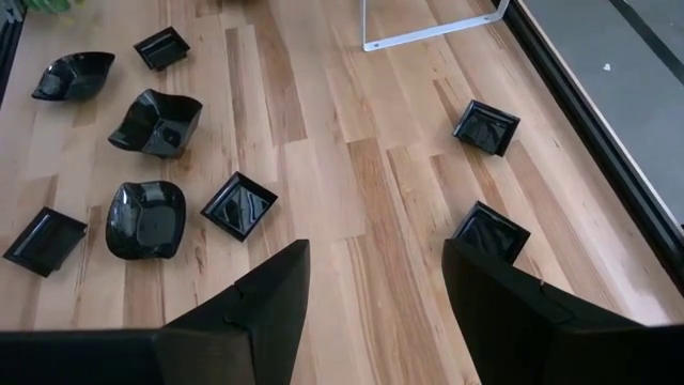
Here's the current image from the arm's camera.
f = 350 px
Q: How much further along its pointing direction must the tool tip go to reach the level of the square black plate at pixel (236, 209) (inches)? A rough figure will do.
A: 10 inches
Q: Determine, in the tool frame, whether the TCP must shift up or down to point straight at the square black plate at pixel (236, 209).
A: down
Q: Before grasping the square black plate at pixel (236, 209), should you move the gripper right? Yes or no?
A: no
